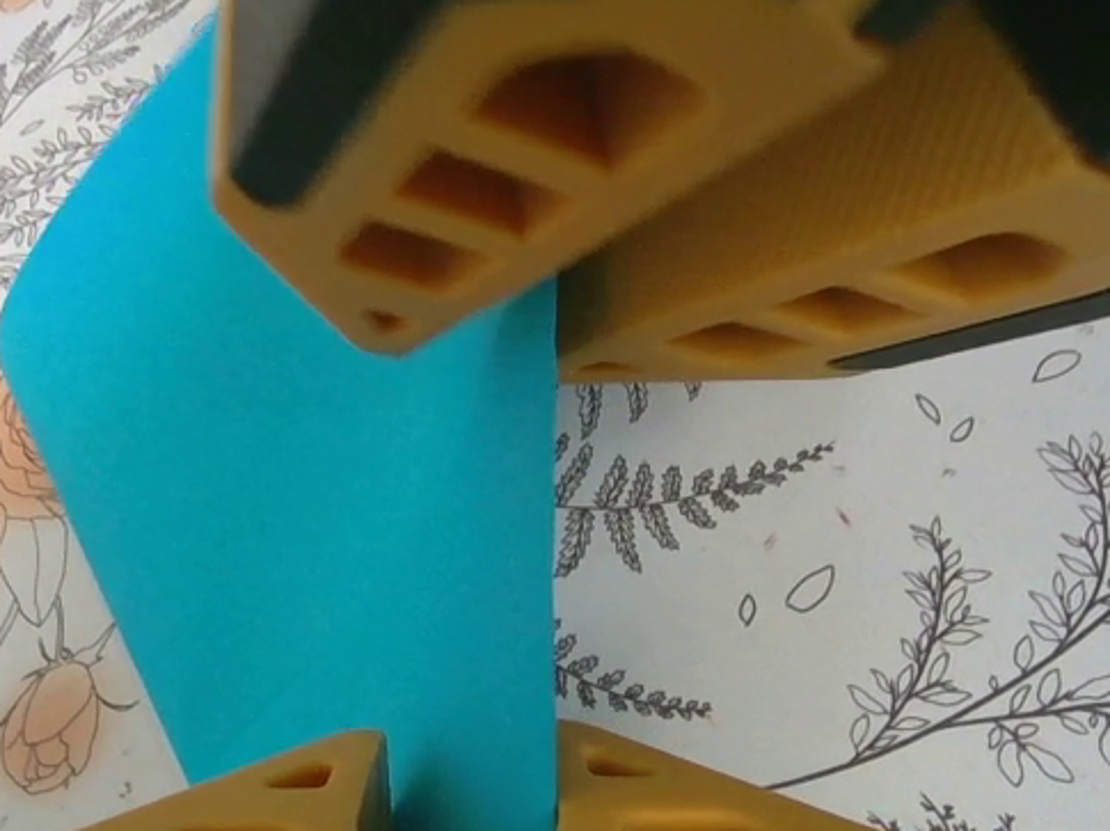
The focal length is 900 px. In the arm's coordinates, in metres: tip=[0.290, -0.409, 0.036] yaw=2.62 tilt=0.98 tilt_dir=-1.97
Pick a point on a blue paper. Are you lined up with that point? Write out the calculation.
Blue paper: pixel (310, 516)
Where the gripper would land, going straight down: (459, 770)
Gap right in the image ≈ -0.021 m
Gap up in the image ≈ 0.035 m
Image right, in the arm's axes = (cos(yaw), sin(yaw)) = (cos(2.62), sin(2.62)) = (-0.867, 0.498)
Image up, in the arm's axes = (-sin(yaw), cos(yaw)) = (-0.498, -0.867)
Move = gap right × image right + gap up × image up = -0.021 × (-0.867, 0.498) + 0.035 × (-0.498, -0.867) = (0.001, -0.041) m
Target = tip + move = (0.290, -0.409) + (0.001, -0.041) = (0.291, -0.450) m
Distance to move = √(0.001² + (-0.041)²) = 0.041 m
Lined up (within 0.02 m)? 0.041 ≥ 0.02, so no
